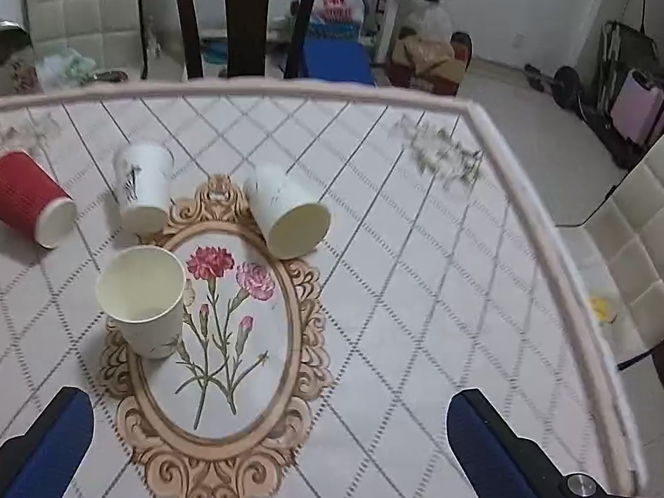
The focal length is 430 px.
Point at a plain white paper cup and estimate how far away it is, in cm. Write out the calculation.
Position in the image: (293, 220)
Edges: (247, 181), (315, 247)
Apparent size = √((315 − 247)² + (247 − 181)²) = 95 px
Actual size ≈ 10.2 cm
Distance = focal length × actual size / apparent size = 430 × 10.2 / 95 = 46.2 cm
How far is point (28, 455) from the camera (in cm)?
8.4
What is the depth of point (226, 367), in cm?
38.7
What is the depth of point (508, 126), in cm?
202.5
